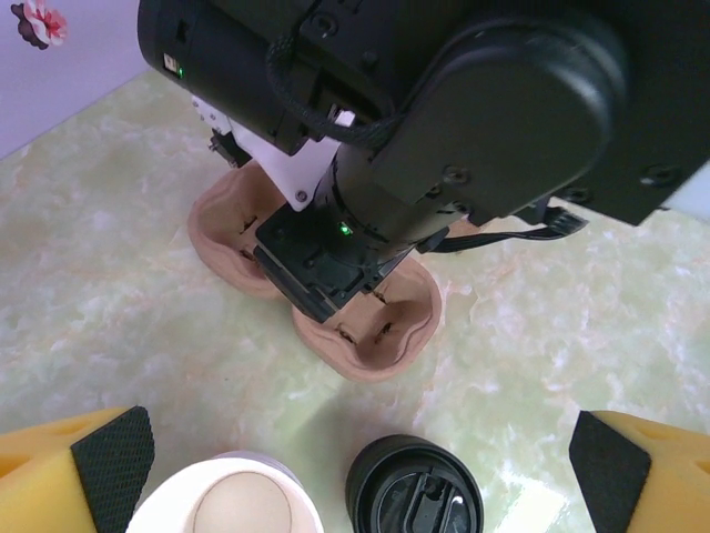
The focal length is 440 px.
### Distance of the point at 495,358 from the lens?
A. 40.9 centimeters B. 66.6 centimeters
A. 40.9 centimeters

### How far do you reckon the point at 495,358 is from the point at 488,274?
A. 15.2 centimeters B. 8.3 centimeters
B. 8.3 centimeters

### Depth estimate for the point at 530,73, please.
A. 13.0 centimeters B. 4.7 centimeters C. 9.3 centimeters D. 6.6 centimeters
D. 6.6 centimeters

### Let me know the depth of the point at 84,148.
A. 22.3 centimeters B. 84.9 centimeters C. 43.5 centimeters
C. 43.5 centimeters

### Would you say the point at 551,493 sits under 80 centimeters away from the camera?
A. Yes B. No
A. Yes

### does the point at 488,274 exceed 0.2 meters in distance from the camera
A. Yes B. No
A. Yes

